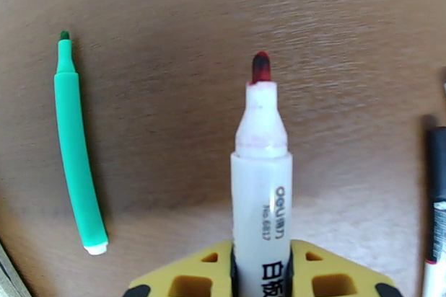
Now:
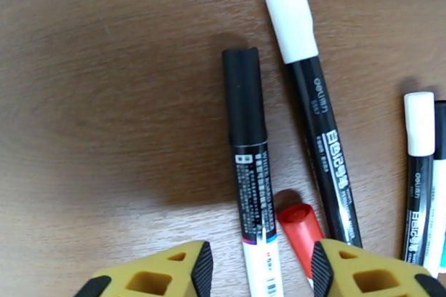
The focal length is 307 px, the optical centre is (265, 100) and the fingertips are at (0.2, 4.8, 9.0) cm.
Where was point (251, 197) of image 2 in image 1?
[443, 231]
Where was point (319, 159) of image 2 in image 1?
out of view
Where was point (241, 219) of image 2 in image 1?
[432, 248]
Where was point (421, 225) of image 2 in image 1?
out of view
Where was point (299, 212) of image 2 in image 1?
out of view
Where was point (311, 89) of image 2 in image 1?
out of view
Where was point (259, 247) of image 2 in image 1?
[441, 265]
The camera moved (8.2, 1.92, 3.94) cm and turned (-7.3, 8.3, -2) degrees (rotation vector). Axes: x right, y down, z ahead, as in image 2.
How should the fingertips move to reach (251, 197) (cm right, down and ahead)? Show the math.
In image 1: (443, 231)
Lens distortion: too large to triangulate
Depth: about 11.8 cm
Right of the camera: about -0.6 cm
Down from the camera: about 3.9 cm
Offset = (right, down, depth) - fingertips = (-0.6, 3.9, 11.8) - (0.2, 4.8, 9.0) = (-0.8, -0.9, 2.8) cm
Between the fingers? no
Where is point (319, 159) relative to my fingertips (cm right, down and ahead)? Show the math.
In image 1: out of view, so can't triangulate
Depth: about 12.6 cm
Right of the camera = (x - centre x) * depth / focal length = (319 - 265) * 12.6 / 307 = 2.2 cm
Down from the camera = (y - centre y) * depth / focal length = (159 - 100) * 12.6 / 307 = 2.4 cm
Offset = (right, down, depth) - fingertips = (2.2, 2.4, 12.6) - (0.2, 4.8, 9.0) = (2.0, -2.4, 3.6) cm
Between the fingers? no
